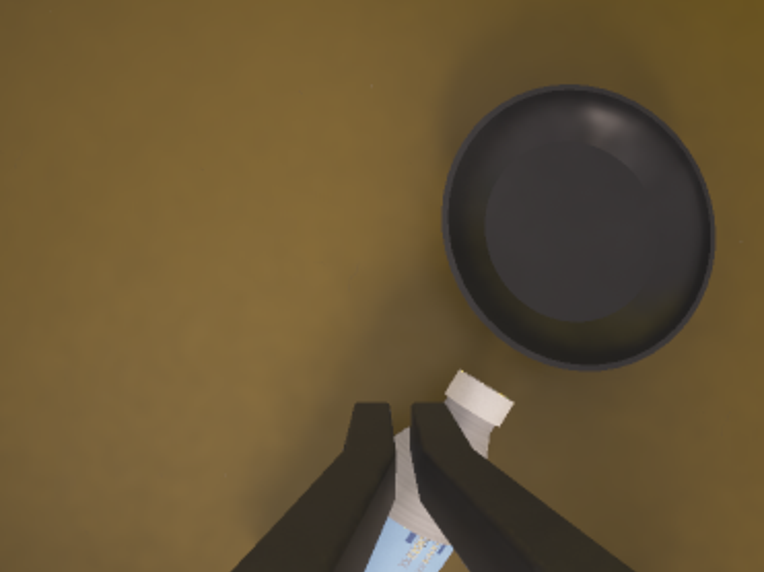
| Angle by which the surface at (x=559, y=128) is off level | 39° |
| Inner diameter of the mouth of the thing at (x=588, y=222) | 13.7 cm |
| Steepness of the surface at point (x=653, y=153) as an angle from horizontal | 46° |
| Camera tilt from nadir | 4° |
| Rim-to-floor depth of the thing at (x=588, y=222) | 2.3 cm |
